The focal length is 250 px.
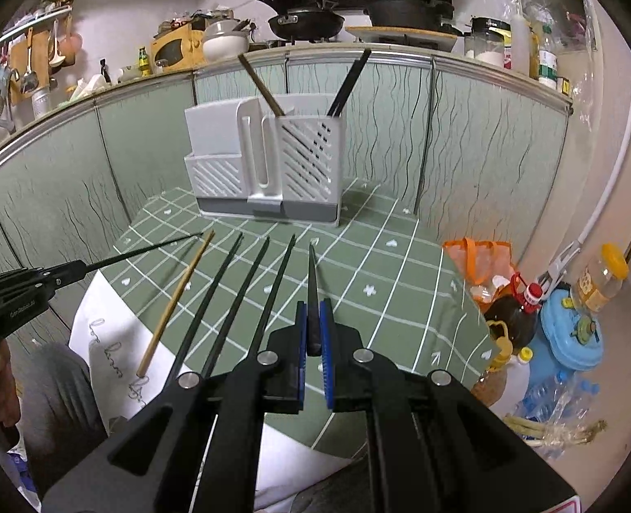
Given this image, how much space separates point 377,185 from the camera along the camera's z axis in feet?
1.543

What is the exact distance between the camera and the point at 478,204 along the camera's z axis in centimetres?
63.2

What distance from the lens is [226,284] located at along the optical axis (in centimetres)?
28.1

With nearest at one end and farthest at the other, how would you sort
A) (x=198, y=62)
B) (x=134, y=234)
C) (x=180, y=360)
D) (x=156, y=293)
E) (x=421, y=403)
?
1. (x=421, y=403)
2. (x=180, y=360)
3. (x=156, y=293)
4. (x=134, y=234)
5. (x=198, y=62)

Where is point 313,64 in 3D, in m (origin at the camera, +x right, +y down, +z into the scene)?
(-0.004, -0.569, 0.591)

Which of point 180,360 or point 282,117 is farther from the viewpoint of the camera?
point 282,117

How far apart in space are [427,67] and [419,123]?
168mm

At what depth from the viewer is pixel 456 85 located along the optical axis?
46.3 centimetres

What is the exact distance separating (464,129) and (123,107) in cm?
105.3

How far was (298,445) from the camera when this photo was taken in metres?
0.155

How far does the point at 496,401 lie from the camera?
13.26 inches

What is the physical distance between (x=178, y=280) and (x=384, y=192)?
0.378 meters

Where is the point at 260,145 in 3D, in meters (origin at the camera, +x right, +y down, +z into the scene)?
(-0.072, -0.145, 0.303)

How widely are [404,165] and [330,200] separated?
46.5cm

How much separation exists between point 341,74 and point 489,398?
864 millimetres

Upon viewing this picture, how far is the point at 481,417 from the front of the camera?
0.048 m

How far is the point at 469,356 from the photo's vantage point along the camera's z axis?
0.804 feet

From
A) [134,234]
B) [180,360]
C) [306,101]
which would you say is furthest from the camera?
[134,234]

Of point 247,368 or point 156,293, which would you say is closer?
point 247,368

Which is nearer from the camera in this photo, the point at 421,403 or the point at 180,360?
the point at 421,403

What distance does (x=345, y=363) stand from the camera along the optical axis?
0.081 metres

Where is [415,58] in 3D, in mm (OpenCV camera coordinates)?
(269, -516, 471)

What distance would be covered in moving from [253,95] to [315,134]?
0.638 metres
